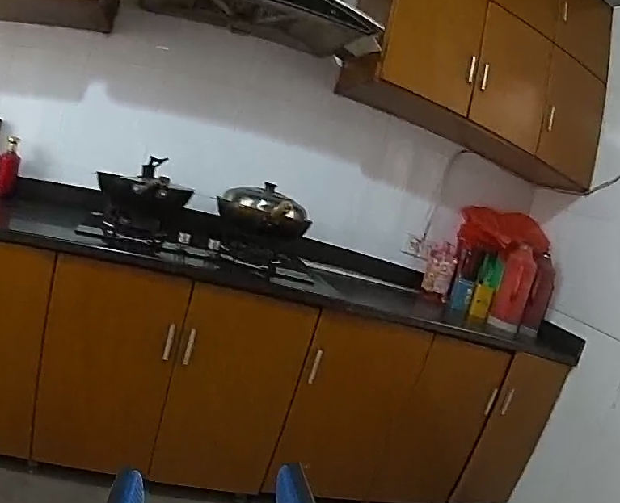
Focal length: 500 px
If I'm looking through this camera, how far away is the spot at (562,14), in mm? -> around 1793 millimeters
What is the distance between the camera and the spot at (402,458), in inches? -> around 63.8 inches
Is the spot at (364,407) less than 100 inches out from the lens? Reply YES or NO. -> YES
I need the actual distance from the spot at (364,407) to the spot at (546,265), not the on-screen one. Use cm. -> around 104.2 centimeters
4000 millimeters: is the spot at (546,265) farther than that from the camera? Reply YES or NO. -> NO
